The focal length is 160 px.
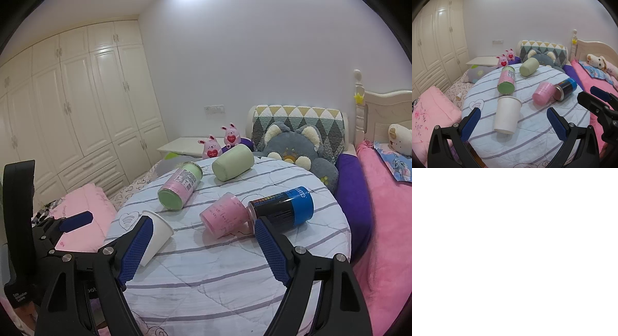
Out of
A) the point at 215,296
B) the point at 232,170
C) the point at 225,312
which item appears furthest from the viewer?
the point at 232,170

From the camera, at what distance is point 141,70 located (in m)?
1.687

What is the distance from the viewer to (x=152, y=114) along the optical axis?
2003 millimetres

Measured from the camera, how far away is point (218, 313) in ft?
0.490

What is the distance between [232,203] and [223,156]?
19.6 centimetres

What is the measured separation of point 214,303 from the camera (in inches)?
6.48

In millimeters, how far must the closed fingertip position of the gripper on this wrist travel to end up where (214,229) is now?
130

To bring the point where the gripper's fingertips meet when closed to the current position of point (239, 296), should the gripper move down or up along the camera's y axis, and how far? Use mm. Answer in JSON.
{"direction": "down", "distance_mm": 123}

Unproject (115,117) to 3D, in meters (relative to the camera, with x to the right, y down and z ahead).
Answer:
(-1.070, -0.721, 1.629)

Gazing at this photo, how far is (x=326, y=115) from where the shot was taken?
0.721 m

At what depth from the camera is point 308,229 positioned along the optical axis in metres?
0.226

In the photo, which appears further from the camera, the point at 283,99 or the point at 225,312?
the point at 283,99

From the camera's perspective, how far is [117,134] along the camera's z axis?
5.571 feet

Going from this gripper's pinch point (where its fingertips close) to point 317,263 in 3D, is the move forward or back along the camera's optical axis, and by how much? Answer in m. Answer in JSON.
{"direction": "back", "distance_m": 0.069}

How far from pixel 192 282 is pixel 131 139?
1987 mm

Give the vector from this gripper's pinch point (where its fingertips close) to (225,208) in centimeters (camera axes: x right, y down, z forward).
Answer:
(3.6, 1.5, 12.8)

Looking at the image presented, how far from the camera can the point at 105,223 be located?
2.353ft

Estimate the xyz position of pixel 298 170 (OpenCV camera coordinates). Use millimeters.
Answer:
(271, -19, 391)

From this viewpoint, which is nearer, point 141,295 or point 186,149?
point 141,295

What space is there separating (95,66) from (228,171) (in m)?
2.058

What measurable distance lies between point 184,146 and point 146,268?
4.824ft

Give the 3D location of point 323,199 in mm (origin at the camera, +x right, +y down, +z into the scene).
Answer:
(262, 50, 271)

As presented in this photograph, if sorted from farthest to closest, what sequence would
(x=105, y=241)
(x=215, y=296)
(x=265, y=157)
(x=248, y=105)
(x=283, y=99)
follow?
(x=248, y=105) > (x=283, y=99) > (x=265, y=157) > (x=105, y=241) > (x=215, y=296)

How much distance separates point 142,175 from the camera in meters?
2.063

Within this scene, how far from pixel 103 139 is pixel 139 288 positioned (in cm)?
185.6

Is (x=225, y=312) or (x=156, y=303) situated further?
(x=156, y=303)

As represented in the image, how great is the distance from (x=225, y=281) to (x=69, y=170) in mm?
1908
